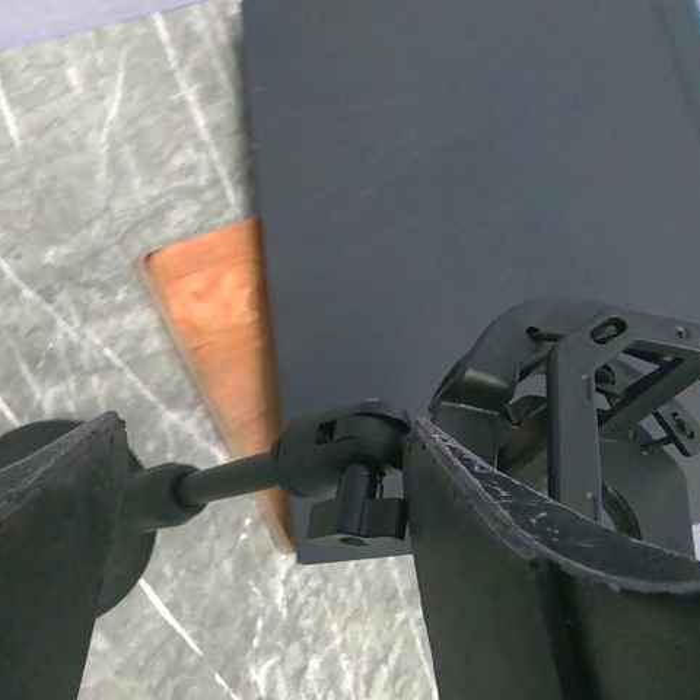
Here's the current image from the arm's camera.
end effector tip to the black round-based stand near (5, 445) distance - 23 cm
